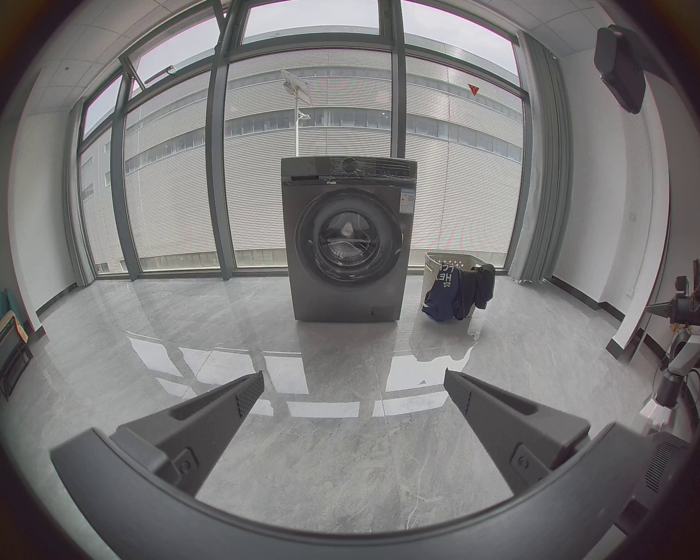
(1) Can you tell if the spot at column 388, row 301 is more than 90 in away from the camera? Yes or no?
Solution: no
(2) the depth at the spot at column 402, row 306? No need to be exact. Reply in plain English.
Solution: Somewhere near 49 in.
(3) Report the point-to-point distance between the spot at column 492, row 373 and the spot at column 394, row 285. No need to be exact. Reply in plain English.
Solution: 25 in or so.
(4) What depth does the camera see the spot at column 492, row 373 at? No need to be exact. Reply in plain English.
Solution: It's about 27 in away.
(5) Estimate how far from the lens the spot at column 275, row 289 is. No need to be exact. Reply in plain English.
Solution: 56 in, roughly.
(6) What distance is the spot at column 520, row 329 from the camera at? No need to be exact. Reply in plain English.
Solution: About 38 in.
